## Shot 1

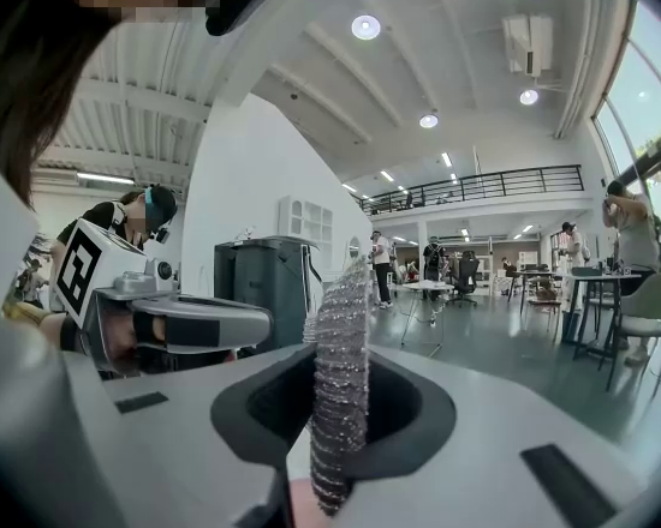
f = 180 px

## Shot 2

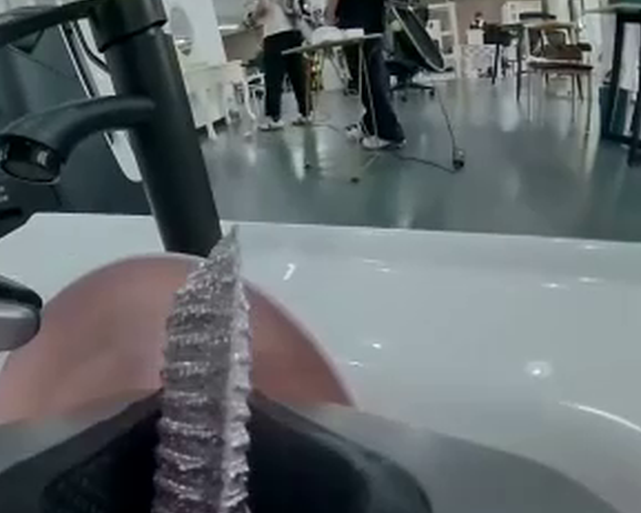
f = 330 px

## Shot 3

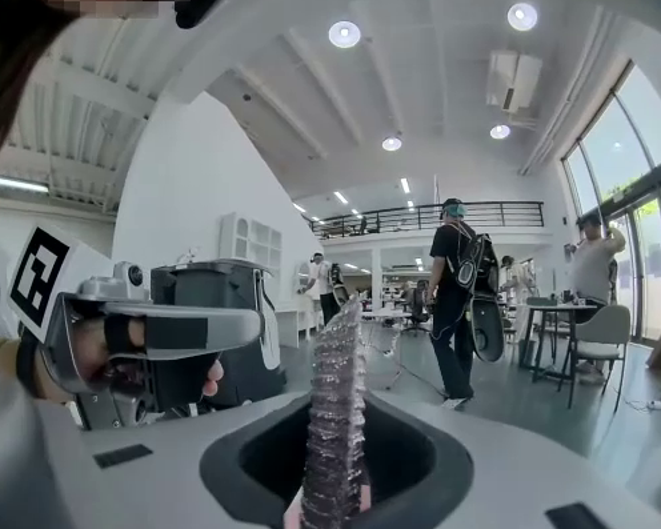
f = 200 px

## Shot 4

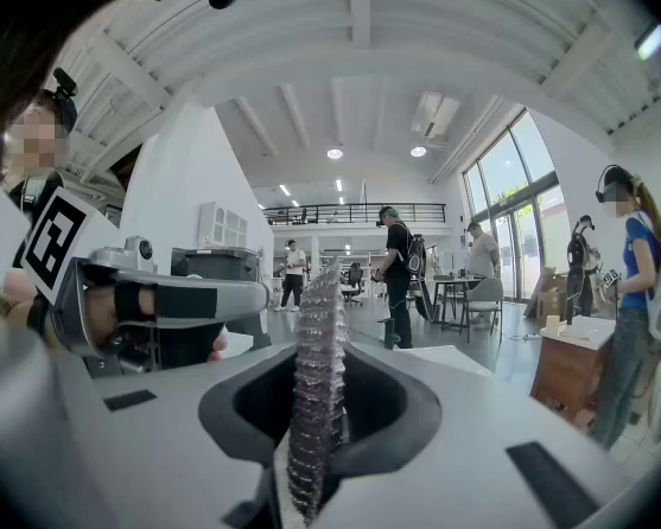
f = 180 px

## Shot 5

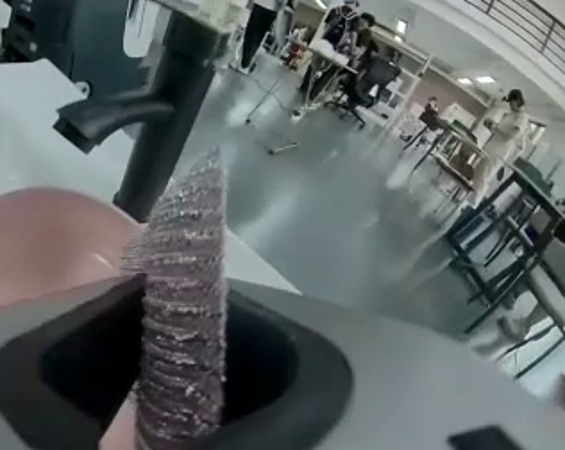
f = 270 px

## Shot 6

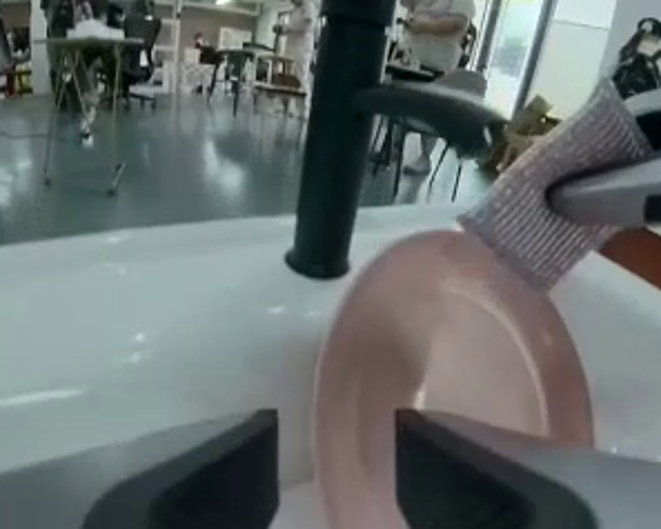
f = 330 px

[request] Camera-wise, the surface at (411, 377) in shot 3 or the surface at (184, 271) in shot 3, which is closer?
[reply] The surface at (184, 271) in shot 3
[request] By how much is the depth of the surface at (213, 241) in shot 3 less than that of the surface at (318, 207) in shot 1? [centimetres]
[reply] 53cm
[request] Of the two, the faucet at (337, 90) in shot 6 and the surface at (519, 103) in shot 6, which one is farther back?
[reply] The surface at (519, 103) in shot 6
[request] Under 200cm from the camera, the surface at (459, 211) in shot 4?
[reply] Nope
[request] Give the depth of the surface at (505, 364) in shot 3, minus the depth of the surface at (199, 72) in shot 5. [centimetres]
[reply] 156cm
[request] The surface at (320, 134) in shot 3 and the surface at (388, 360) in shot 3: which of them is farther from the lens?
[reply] The surface at (320, 134) in shot 3
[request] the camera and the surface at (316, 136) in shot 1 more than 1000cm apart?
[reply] Nope
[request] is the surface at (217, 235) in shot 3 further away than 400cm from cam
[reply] Nope
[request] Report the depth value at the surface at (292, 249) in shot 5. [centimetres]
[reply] Approximately 120cm
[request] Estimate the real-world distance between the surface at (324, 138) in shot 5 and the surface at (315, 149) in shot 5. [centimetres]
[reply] Approximately 42cm
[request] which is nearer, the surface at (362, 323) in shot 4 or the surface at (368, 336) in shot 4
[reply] The surface at (368, 336) in shot 4
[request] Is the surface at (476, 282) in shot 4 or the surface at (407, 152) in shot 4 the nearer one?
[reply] The surface at (476, 282) in shot 4
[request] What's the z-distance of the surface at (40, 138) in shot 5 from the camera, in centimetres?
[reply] Approximately 21cm
